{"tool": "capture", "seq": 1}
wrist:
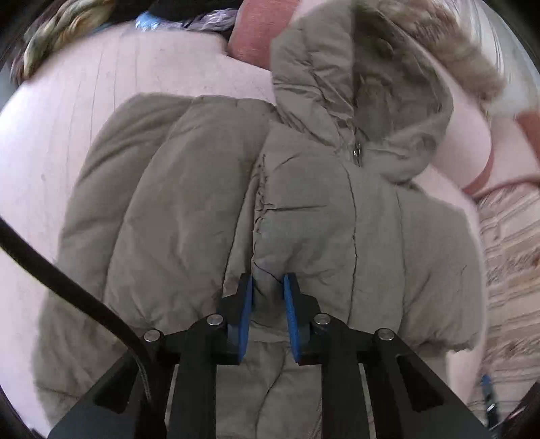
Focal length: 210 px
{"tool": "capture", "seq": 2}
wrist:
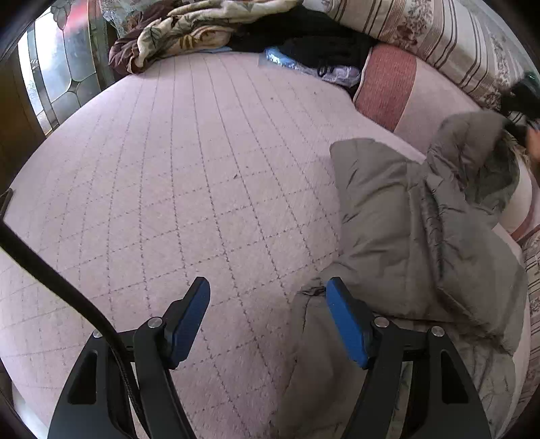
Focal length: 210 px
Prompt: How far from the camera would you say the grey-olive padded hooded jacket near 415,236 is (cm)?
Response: About 13.8 centimeters.

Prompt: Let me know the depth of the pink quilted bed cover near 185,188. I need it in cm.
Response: About 18.6 centimeters.

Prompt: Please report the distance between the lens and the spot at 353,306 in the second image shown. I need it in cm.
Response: About 8.4 centimeters.

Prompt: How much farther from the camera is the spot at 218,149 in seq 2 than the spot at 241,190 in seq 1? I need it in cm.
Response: 8.5 centimeters.

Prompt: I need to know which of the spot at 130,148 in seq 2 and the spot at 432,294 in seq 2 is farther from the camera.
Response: The spot at 130,148 in seq 2.

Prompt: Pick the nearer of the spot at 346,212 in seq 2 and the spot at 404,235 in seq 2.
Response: The spot at 404,235 in seq 2.

